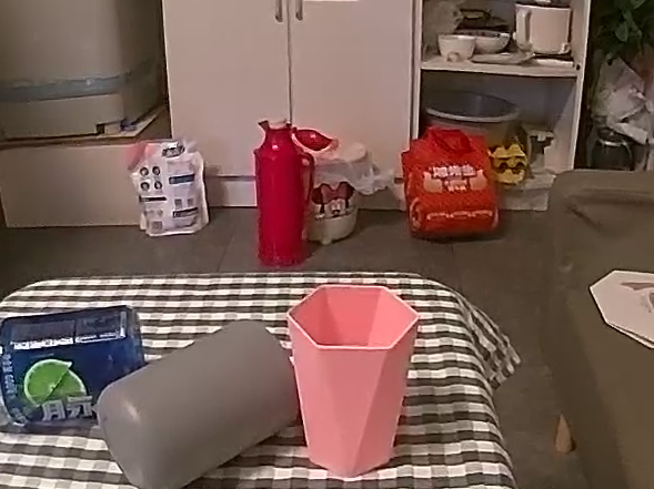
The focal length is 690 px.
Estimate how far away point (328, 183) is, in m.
1.666
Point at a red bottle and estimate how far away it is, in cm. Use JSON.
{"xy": [280, 164], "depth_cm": 154.2}
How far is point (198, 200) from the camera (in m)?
1.856
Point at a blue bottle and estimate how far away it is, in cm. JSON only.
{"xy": [39, 369], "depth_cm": 39.4}
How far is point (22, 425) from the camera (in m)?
0.426
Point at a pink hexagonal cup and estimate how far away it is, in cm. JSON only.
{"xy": [366, 394], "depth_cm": 34.9}
